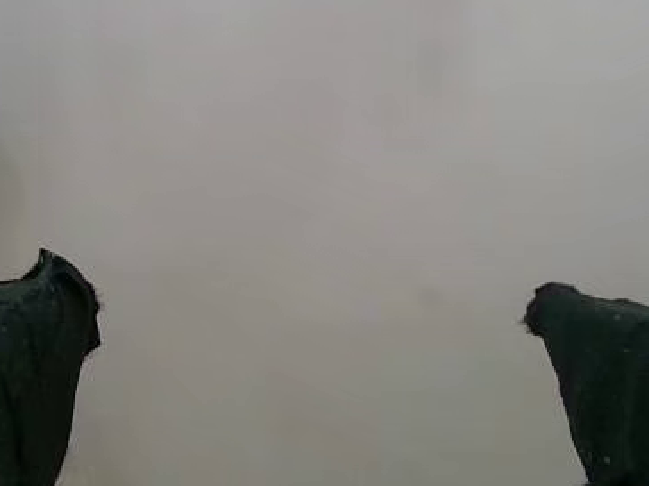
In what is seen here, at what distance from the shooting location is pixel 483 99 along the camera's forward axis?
0.601 metres

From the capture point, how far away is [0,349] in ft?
0.243

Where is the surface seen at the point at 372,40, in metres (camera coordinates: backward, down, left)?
(-0.580, -0.163, -0.038)

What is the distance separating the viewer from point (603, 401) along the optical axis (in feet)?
0.297

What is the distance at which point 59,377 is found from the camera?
3.56 inches

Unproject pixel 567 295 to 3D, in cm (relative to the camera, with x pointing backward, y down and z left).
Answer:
(-10.7, 0.7, -3.5)

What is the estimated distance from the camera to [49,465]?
0.086 meters

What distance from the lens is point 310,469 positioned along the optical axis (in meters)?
0.851

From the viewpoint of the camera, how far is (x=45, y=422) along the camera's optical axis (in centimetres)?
8.5

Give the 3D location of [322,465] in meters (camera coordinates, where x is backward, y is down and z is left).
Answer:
(-0.846, 0.254, 0.003)

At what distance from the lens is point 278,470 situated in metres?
0.854

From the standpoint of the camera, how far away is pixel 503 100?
0.601m
